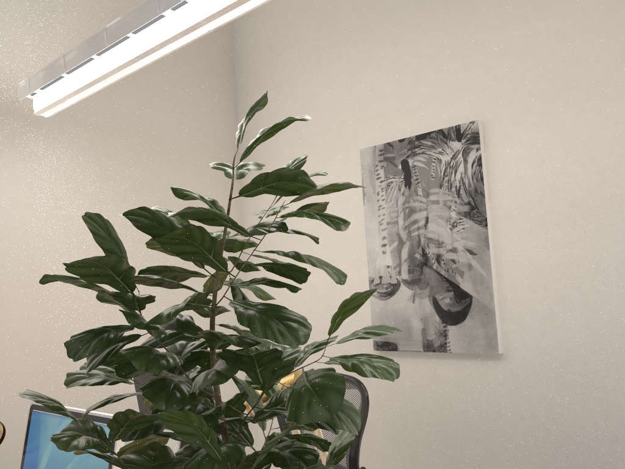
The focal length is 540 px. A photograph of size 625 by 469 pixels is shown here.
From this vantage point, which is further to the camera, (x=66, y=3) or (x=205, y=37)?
(x=205, y=37)

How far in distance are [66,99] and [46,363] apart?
132 centimetres

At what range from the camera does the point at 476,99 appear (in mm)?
2824

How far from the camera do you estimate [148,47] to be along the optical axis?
1943 mm

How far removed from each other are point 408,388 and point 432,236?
860mm

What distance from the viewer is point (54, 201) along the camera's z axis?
2.86 meters

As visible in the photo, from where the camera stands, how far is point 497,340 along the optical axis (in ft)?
8.76

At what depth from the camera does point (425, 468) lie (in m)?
2.94

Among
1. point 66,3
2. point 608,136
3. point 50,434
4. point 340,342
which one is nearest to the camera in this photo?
point 340,342

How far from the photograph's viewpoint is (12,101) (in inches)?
108

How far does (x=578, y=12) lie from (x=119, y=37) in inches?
80.6

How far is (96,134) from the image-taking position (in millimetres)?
3083

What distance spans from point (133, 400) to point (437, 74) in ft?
8.21

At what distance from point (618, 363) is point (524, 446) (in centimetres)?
61

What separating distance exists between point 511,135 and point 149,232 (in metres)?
2.36

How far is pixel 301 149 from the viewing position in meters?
3.57

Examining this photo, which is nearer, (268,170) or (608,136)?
(608,136)

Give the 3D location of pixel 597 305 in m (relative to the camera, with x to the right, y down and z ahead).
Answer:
(1.28, 0.28, 2.44)

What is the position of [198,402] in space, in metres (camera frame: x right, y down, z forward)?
(-0.15, 0.22, 0.73)

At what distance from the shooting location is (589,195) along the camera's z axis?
8.11ft

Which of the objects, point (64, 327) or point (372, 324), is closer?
point (64, 327)

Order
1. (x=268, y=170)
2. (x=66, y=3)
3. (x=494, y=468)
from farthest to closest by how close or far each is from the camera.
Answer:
(x=268, y=170)
(x=66, y=3)
(x=494, y=468)

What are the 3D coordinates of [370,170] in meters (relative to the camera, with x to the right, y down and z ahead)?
(0.34, -0.43, 3.17)
